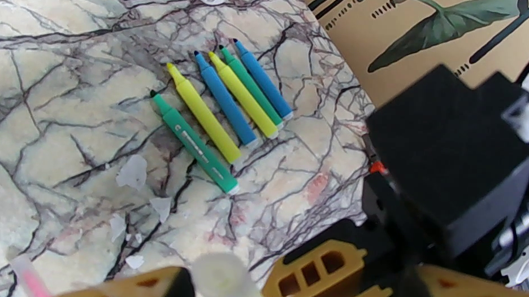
> Which of the pink pen located at column 22, row 266 and the blue pen located at column 248, row 59 is the more distant one from the gripper's fingertips?
blue pen
> To sit in the horizontal centre of the image, should the green pen located at column 175, row 121 move right or left?
right
> Ignoring left and right, is the green pen located at column 175, row 121 up or down from the blue pen located at column 248, row 59 in the picture?
down
